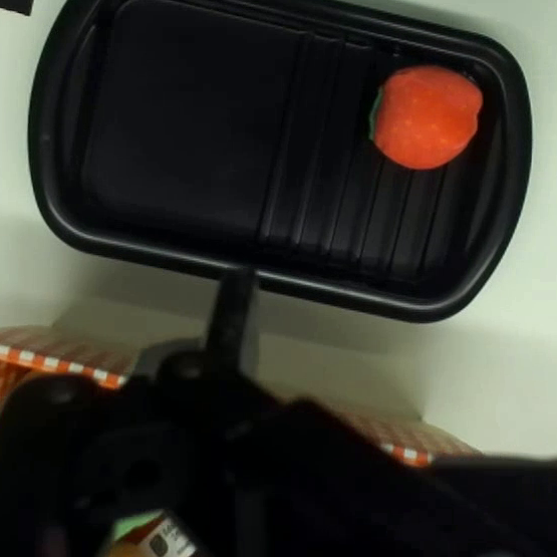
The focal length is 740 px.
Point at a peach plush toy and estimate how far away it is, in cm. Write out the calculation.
Location: (428, 118)
Opposite edges: (412, 169), (441, 66)
Size in pixels = sqrt((441 - 412)**2 + (169 - 66)**2) = 107 px
Physical size ~ 5.3 cm
Depth = focal length * physical size / size in pixels = 740 * 5.3 / 107 = 36.7 cm
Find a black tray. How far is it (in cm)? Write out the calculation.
Location: (521, 126)
Opposite edges: (33, 83), (523, 201)
Size in pixels = sqrt((523 - 33)**2 + (201 - 83)**2) = 504 px
Physical size ~ 25.9 cm
Depth = focal length * physical size / size in pixels = 740 * 25.9 / 504 = 38.0 cm
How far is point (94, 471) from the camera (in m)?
0.105
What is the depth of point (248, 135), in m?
0.405
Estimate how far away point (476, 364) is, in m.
0.422
